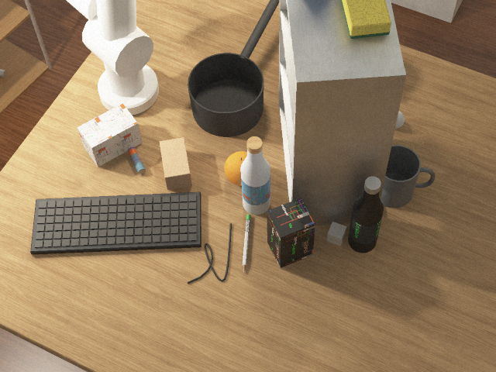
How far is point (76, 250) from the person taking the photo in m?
1.82

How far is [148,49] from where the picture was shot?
1.89m

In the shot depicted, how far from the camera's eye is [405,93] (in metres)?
2.02

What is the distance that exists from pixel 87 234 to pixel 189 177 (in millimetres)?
247

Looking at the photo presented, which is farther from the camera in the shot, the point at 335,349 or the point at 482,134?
the point at 482,134

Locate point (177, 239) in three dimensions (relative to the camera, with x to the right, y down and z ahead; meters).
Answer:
(-0.147, 0.113, 1.818)

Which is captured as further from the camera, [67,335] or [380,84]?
[67,335]

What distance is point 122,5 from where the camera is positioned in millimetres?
1761

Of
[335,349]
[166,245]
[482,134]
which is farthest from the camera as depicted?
[482,134]

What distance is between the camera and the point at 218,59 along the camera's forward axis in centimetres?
198.7

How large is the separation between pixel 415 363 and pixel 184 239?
53.1 centimetres

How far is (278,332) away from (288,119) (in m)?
0.43

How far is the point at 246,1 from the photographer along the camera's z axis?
2.18 metres

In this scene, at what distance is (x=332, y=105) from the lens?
4.856ft

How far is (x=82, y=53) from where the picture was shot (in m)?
3.13

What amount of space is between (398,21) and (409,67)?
1.17 metres

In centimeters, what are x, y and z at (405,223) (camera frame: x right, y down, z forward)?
(33.5, 8.0, 184.3)
